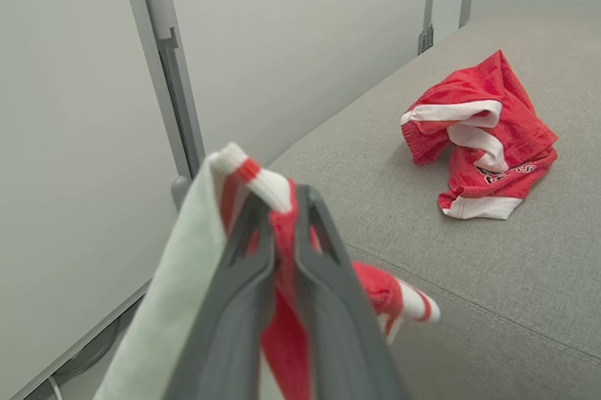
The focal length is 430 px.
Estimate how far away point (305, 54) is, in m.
1.033
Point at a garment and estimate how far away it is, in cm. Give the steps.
Pixel: (470, 114)
Opposite edges: (440, 82), (519, 204)
Size in the image = √((519 - 440)² + (204 - 82)²) = 145 px
Physical size ≈ 16.0 cm
Distance from the camera = focal length × physical size / size in the image = 430 × 16.0 / 145 = 47.4 cm
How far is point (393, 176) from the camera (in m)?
0.543
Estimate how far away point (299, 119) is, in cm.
108.9
